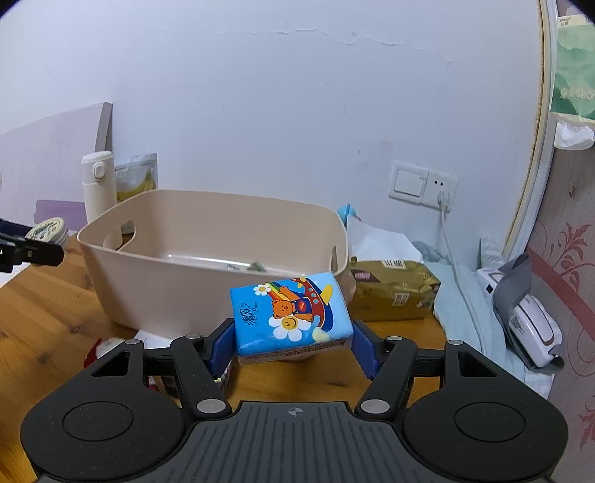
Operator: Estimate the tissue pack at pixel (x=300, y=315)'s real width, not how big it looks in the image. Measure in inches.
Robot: About 2.1 inches across.
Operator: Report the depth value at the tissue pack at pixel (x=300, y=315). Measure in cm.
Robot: Approximately 13.0 centimetres.
